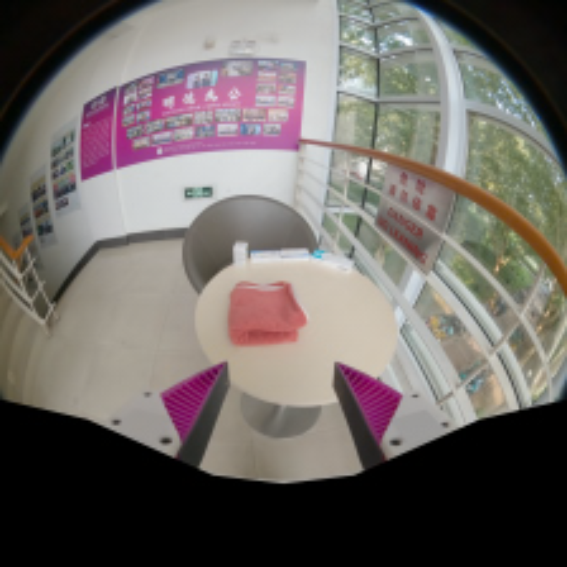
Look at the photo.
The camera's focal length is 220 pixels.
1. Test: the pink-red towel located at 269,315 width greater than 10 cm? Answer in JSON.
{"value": true}
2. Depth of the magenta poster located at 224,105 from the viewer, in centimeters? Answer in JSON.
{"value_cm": 167.1}
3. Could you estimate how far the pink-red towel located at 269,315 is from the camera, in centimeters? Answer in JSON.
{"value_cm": 52.3}
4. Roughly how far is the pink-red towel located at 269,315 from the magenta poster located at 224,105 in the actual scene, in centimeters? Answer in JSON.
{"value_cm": 231.8}
